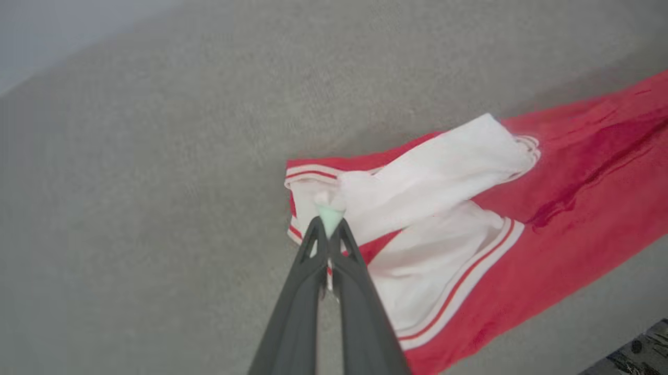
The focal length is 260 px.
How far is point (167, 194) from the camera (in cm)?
24.4
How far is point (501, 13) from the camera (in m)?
0.281
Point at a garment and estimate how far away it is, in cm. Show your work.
Position in the image: (553, 223)
Endpoints: (472, 130), (518, 323)
Span in the image = sqrt((518 - 472)^2 + (323 - 130)^2) = 198 px
True span: about 18.5 cm
Distance from the camera = focal length * true span / span in the image = 260 * 18.5 / 198 = 24.3 cm
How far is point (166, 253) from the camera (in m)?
0.234
